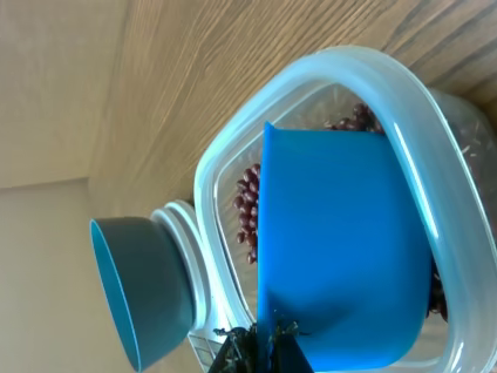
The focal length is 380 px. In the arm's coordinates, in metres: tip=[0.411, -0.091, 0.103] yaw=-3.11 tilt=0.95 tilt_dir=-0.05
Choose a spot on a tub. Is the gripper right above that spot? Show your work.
Tub: pixel (462, 235)
Spot straight below the gripper: (314, 327)
Error right in the image ≈ 0.021 m
Error up in the image ≈ 0.028 m
Image right, in the arm's axes = (cos(yaw), sin(yaw)) = (cos(-3.11), sin(-3.11)) = (-1.000, -0.032)
Image up, in the arm's axes = (-sin(yaw), cos(yaw)) = (0.032, -1.000)
Move = error right × image right + error up × image up = 0.021 × (-1.000, -0.032) + 0.028 × (0.032, -1.000) = (-0.020, -0.029) m
New position = tip + move = (0.411, -0.091) + (-0.020, -0.029) = (0.391, -0.120) m
Distance to move = √((-0.020)² + (-0.029)²) = 0.035 m
Lined up (within 0.02 m)? 0.035 ≥ 0.02, so no
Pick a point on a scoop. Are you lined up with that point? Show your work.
Scoop: pixel (339, 246)
Spot straight below the gripper: (314, 327)
Error right in the image ≈ -0.002 m
Error up in the image ≈ 0.021 m
Image right, in the arm's axes = (cos(yaw), sin(yaw)) = (cos(-3.11), sin(-3.11)) = (-1.000, -0.032)
Image up, in the arm's axes = (-sin(yaw), cos(yaw)) = (0.032, -1.000)
Move = error right × image right + error up × image up = -0.002 × (-1.000, -0.032) + 0.021 × (0.032, -1.000) = (0.003, -0.021) m
New position = tip + move = (0.411, -0.091) + (0.003, -0.021) = (0.414, -0.112) m
Distance to move = √(0.003² + (-0.021)²) = 0.021 m
Lined up (within 0.02 m)? 0.021 ≥ 0.02, so no
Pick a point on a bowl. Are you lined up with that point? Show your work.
Bowl: pixel (140, 293)
Spot straight below the gripper: (314, 327)
Error right in the image ≈ -0.238 m
Error up in the image ≈ -0.123 m (as if seen from straight overhead; perspective puts the point's pixel above the landing spot)
Image right, in the arm's axes = (cos(yaw), sin(yaw)) = (cos(-3.11), sin(-3.11)) = (-1.000, -0.032)
Image up, in the arm's axes = (-sin(yaw), cos(yaw)) = (0.032, -1.000)
Move = error right × image right + error up × image up = -0.238 × (-1.000, -0.032) + (-0.123) × (0.032, -1.000) = (0.234, 0.131) m
New position = tip + move = (0.411, -0.091) + (0.234, 0.131) = (0.645, 0.040) m
Distance to move = √(0.234² + 0.131²) = 0.268 m
Lined up (within 0.02 m)? 0.268 ≥ 0.02, so no
